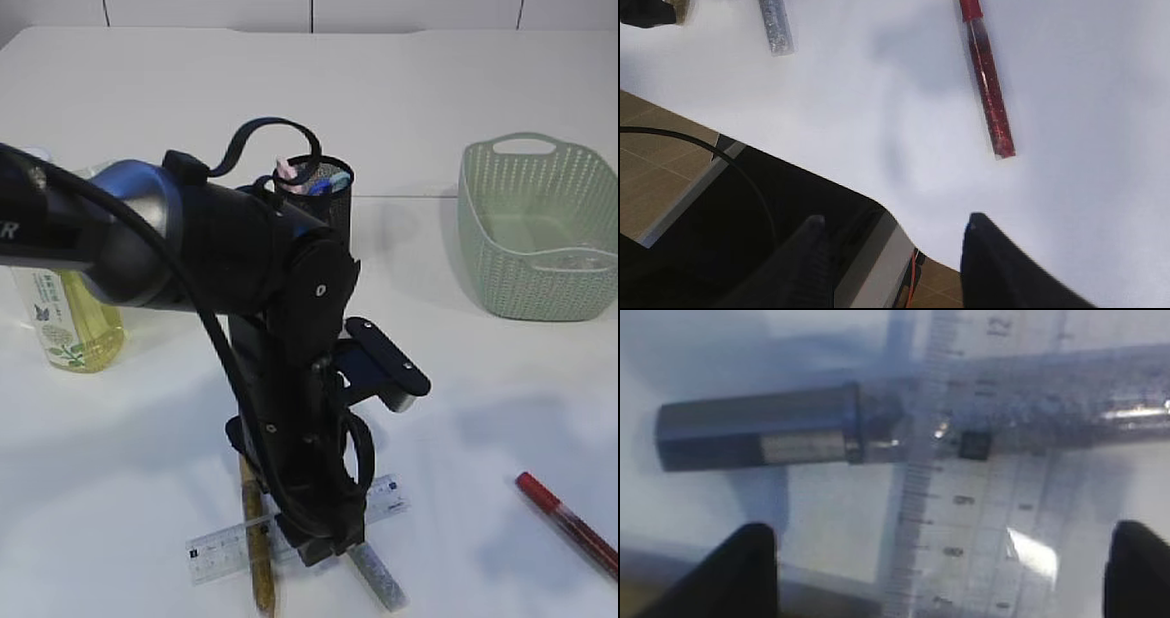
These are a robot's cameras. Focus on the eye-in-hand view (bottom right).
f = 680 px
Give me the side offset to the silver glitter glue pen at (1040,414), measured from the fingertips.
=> The left/right displacement of the silver glitter glue pen at (1040,414) relative to the tool tip is 1.6 centimetres right.
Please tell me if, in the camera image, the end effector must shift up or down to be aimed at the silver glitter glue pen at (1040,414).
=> Aiming the end effector at the silver glitter glue pen at (1040,414) requires, in the camera image, a move up.
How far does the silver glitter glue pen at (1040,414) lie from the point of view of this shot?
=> From where the picture was taken, the silver glitter glue pen at (1040,414) is about 11.1 centimetres away.
